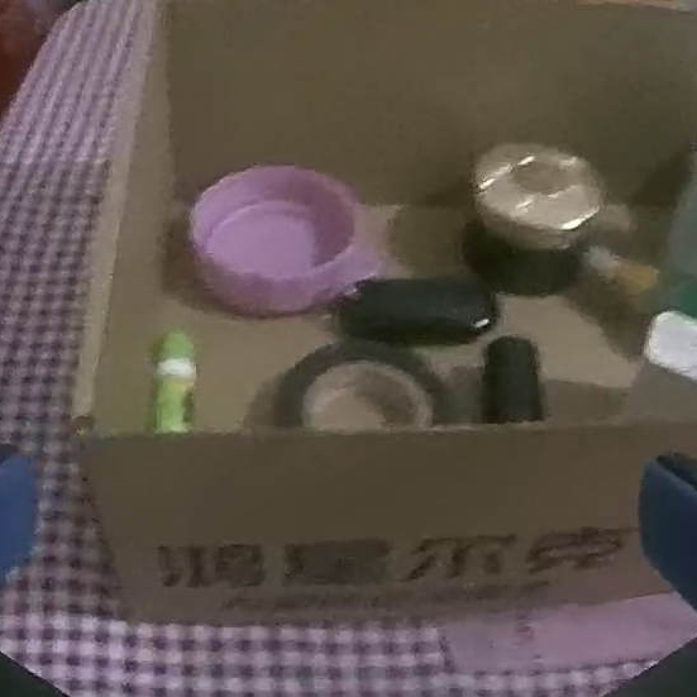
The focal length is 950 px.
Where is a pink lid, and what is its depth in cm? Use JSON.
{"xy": [272, 237], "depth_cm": 41.3}
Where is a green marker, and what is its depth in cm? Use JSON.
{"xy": [173, 376], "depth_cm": 34.6}
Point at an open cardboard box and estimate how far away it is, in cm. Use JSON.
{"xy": [463, 515], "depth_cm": 24.7}
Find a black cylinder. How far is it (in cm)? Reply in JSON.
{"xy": [514, 383], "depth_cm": 34.6}
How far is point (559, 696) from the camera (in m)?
0.276
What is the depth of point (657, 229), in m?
0.446
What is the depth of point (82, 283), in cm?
40.2
